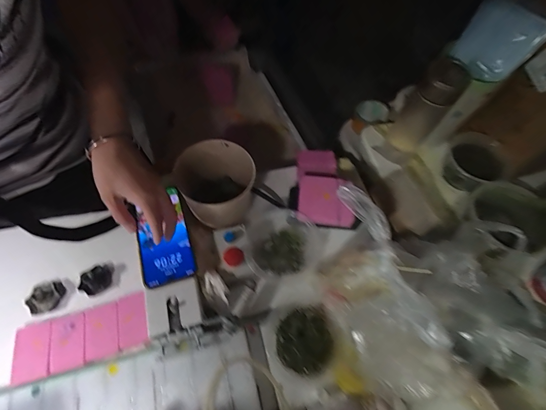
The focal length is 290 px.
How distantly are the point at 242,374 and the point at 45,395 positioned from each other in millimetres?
256

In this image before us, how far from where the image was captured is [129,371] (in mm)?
395

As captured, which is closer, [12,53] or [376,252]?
[12,53]

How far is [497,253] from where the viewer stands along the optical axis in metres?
0.468

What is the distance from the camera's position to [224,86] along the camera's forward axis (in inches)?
31.43

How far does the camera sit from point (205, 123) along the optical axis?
817mm

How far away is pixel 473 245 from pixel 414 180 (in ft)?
0.574

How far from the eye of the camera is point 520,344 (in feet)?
1.244

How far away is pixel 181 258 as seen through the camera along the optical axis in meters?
0.423

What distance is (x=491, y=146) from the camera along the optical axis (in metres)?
0.558

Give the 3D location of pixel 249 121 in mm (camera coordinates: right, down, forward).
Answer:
(-64, -228, 785)

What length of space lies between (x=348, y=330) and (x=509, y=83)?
0.499 metres

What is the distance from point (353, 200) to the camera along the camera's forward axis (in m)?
0.406

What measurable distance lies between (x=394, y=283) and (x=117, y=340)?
14.93 inches

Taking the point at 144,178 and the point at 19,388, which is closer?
the point at 144,178

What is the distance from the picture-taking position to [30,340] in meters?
0.395

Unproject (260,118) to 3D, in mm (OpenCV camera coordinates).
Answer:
(-33, -231, 771)

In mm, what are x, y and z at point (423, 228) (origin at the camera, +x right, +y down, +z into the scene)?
(261, 40, 501)

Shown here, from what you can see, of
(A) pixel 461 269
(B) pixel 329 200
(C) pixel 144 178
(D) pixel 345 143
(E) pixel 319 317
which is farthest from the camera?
(D) pixel 345 143

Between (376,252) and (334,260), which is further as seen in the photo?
(334,260)

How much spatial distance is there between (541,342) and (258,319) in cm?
37.3

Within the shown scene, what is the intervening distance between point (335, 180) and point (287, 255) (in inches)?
5.81

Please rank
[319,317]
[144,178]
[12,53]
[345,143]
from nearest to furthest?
[12,53], [144,178], [319,317], [345,143]
